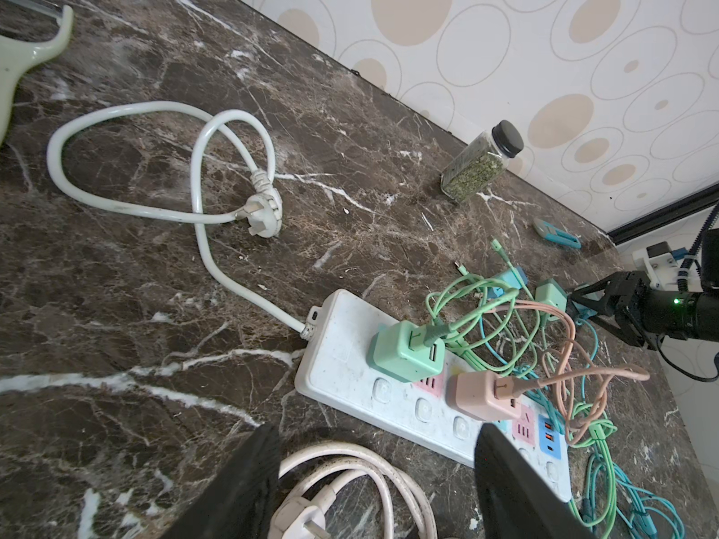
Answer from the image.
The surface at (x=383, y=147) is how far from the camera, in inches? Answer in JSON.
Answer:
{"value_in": 15.5}
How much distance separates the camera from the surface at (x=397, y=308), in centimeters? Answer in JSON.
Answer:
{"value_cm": 30.9}
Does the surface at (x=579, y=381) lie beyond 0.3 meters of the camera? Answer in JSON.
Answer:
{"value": true}
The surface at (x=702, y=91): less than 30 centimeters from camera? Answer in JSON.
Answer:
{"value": false}
